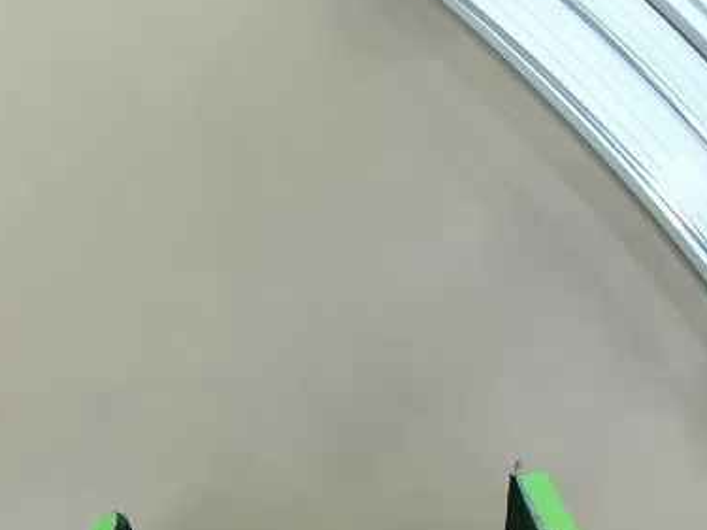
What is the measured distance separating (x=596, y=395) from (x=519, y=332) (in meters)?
0.037

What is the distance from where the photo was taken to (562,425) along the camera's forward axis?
237mm

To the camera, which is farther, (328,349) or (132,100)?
(132,100)

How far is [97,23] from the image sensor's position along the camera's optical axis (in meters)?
0.278

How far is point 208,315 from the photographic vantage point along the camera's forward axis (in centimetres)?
25.2

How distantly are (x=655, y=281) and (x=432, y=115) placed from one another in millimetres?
105

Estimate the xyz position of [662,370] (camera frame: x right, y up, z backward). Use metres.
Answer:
(0.117, -0.037, -0.237)

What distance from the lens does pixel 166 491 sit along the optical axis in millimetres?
242

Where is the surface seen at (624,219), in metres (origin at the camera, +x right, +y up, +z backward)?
(0.104, 0.018, -0.247)

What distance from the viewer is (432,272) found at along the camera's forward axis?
9.81 inches

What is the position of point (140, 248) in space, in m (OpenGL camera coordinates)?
(-0.083, 0.007, -0.259)

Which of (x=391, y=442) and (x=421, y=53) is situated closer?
(x=391, y=442)

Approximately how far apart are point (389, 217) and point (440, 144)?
35mm

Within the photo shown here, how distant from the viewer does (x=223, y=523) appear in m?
0.239

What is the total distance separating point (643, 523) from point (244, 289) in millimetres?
176

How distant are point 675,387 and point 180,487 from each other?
0.191 m

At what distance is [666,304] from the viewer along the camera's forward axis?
0.241 m

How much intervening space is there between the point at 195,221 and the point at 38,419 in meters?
0.103

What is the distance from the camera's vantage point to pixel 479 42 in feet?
0.864

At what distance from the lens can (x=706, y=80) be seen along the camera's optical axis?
0.248 m
